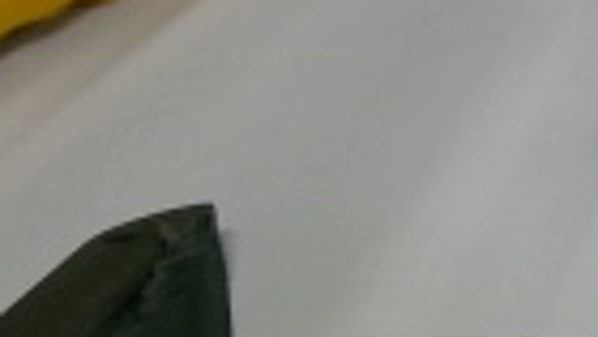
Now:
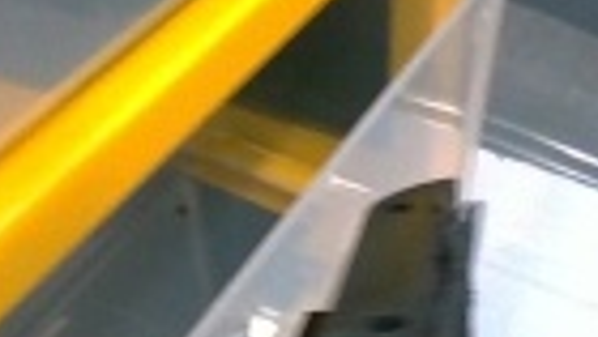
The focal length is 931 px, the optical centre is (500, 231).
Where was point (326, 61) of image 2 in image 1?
out of view
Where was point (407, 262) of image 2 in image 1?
on the gripper
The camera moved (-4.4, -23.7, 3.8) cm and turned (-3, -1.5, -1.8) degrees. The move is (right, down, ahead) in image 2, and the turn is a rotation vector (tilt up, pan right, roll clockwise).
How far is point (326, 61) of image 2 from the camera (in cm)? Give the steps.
In image 1: out of view, so can't triangulate
Depth by eye ≈ 21.8 cm
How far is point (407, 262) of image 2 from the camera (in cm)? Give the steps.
In image 1: it moves with the camera, so can't triangulate
Depth by eye ≈ 8.9 cm
